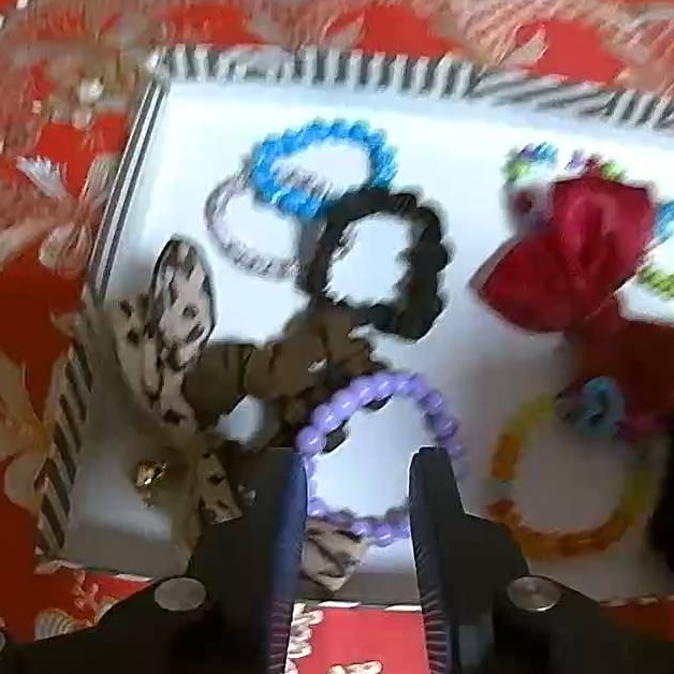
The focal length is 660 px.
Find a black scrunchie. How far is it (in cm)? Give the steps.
Position in the image: (415, 307)
Endpoints: (318, 235), (440, 276)
Size in pixels = √((440 − 318)² + (276 − 235)²) = 129 px
Real size ≈ 5.3 cm
Distance from the camera = focal length × real size / size in pixels = 660 × 5.3 / 129 = 27.1 cm
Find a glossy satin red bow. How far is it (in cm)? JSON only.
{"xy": [559, 278], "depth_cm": 26.5}
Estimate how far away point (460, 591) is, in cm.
8.3
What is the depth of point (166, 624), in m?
0.07
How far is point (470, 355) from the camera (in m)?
0.26
